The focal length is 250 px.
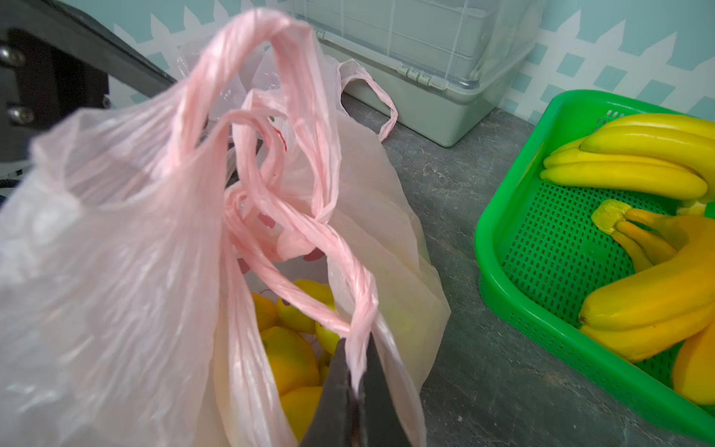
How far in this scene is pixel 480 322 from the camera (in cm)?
28.7

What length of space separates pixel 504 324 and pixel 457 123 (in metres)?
0.28

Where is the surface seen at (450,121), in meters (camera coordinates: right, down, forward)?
(0.160, -0.143, 0.407)

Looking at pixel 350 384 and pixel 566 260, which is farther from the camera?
pixel 566 260

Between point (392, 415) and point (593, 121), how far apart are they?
52.1 cm

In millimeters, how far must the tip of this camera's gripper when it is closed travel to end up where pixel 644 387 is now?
231

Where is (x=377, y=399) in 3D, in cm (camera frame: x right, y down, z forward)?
(0.7, 4.5, 6.5)

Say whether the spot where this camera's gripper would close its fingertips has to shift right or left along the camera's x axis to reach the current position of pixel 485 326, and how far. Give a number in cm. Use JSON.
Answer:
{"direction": "right", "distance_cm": 15.2}

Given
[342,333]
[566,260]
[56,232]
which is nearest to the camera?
[56,232]

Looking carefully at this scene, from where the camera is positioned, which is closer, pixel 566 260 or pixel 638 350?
pixel 638 350

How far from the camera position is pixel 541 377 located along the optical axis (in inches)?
10.07

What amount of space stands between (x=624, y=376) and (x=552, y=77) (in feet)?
1.60

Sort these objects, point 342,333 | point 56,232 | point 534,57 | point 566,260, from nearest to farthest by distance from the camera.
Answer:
point 56,232
point 342,333
point 566,260
point 534,57

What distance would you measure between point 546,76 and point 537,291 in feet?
1.31

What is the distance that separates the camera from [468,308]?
0.30 meters

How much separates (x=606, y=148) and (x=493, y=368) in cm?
31.3

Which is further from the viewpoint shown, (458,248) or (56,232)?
(458,248)

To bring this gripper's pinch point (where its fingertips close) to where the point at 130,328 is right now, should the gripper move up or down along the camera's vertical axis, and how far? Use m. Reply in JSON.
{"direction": "up", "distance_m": 0.028}

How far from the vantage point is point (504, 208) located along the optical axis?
26.4cm

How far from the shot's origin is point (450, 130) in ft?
1.37

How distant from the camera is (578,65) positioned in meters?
0.43

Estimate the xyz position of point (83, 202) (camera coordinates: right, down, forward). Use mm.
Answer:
(-54, -3, 51)

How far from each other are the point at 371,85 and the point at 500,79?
0.21m

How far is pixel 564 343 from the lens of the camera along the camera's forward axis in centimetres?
19.3

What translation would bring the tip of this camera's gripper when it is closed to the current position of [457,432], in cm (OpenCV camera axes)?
(9.8, 13.7, 13.7)

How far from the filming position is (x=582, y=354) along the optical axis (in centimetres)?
19.5

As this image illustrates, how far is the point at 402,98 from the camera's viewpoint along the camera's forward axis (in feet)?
1.44
